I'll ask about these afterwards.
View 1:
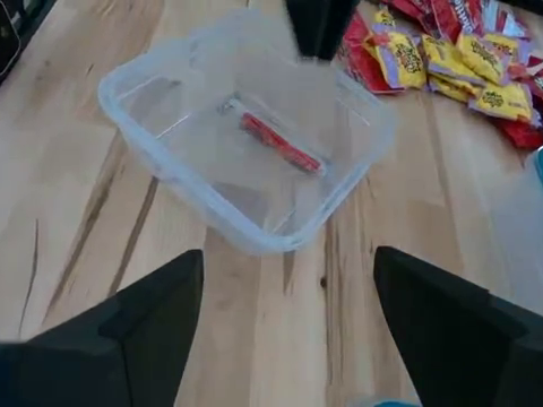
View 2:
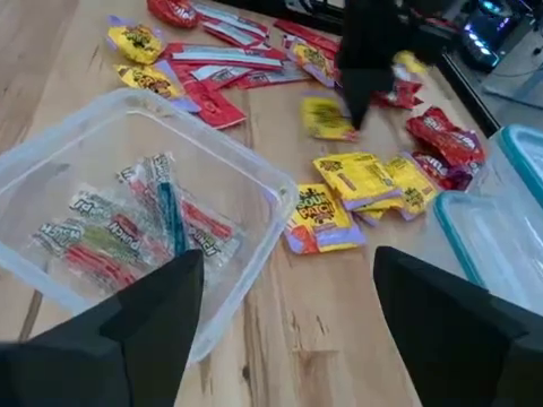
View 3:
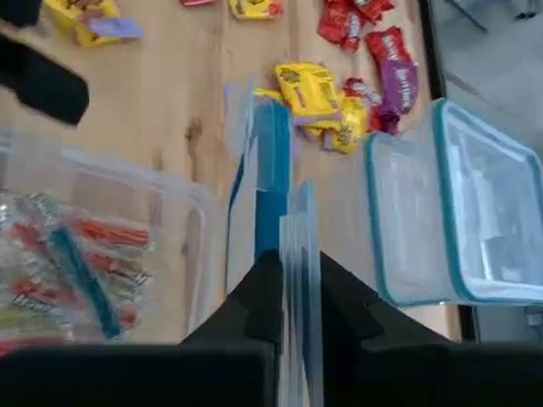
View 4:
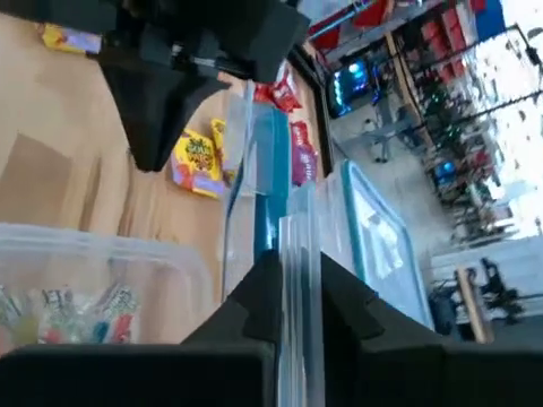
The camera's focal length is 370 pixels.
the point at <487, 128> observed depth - 3956mm
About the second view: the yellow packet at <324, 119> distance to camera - 477mm
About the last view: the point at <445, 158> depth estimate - 4162mm
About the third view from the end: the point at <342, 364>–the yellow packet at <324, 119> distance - 303mm
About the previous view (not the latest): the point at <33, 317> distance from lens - 239mm
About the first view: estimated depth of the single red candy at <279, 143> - 335mm
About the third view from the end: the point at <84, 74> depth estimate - 384mm
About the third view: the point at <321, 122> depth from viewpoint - 426mm
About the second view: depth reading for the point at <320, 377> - 271mm
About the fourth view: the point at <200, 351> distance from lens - 34mm
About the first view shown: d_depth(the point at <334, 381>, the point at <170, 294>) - 174mm
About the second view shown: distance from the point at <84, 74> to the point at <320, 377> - 374mm
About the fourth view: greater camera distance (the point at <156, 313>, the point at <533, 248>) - the point at <533, 248>
